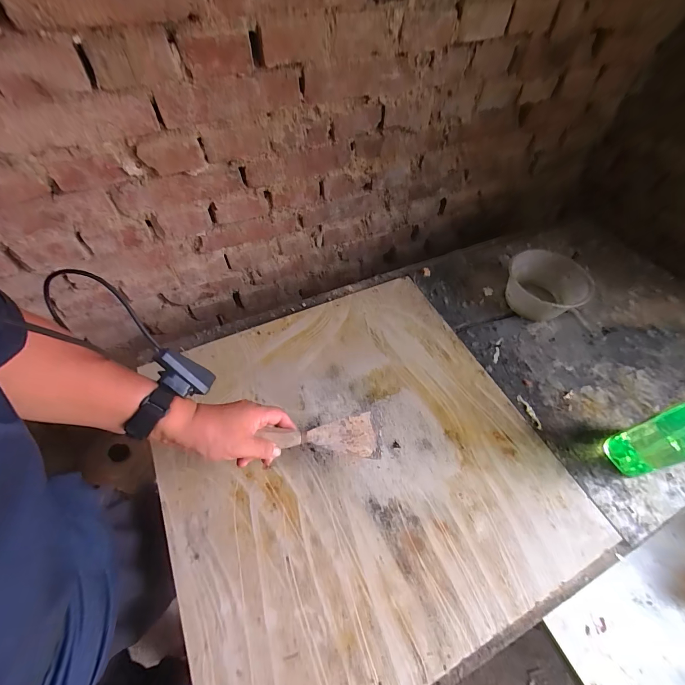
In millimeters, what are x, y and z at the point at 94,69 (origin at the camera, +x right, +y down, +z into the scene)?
(-353, -389, 479)

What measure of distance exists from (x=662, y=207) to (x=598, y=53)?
448mm

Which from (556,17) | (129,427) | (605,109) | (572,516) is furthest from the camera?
(605,109)

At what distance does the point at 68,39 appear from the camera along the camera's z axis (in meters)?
0.449

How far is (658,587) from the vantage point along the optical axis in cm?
66.1

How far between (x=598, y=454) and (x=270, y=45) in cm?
84.7

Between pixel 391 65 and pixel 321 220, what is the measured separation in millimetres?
334

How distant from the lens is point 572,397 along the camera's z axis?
622 millimetres

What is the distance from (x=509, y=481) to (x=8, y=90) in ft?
3.019

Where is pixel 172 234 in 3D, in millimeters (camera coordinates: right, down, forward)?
(-359, -228, 709)

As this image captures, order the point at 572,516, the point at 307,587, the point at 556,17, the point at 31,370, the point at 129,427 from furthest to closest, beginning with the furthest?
the point at 556,17
the point at 572,516
the point at 307,587
the point at 129,427
the point at 31,370

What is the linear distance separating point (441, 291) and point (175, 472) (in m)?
0.631

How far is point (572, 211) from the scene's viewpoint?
3.584ft

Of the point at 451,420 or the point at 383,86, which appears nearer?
the point at 451,420

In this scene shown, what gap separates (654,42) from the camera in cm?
77.1

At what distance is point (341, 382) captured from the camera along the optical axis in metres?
0.627

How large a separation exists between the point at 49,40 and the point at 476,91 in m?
0.753

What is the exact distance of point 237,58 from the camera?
1.750ft

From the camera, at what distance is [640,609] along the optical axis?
2.099ft

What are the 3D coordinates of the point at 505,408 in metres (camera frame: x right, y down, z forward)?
(0.294, 0.119, 0.605)

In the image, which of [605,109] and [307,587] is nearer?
[307,587]

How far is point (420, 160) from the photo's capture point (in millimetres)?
825

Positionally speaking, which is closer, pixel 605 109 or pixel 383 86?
pixel 383 86
